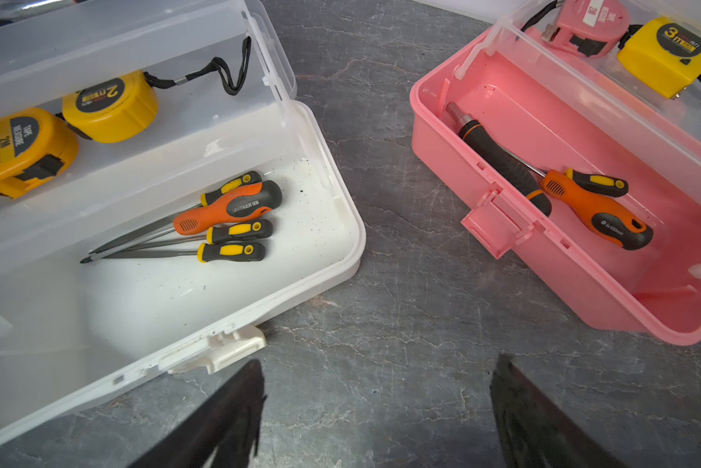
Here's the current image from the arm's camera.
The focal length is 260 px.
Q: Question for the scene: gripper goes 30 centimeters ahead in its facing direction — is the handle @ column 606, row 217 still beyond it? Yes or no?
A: No.
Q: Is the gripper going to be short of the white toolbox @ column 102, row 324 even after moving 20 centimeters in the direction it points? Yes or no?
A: No.
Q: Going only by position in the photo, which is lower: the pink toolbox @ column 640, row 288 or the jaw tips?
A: The jaw tips.
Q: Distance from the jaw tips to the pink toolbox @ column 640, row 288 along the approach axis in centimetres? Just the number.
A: 13.4
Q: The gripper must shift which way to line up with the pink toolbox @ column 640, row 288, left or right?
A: right
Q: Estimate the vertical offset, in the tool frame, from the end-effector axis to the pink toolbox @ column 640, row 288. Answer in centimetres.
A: 6.7 down
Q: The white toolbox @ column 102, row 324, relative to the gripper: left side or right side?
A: left
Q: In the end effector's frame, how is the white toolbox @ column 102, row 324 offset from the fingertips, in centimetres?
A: 25.2 to the left; 9.3 down; 11.5 forward
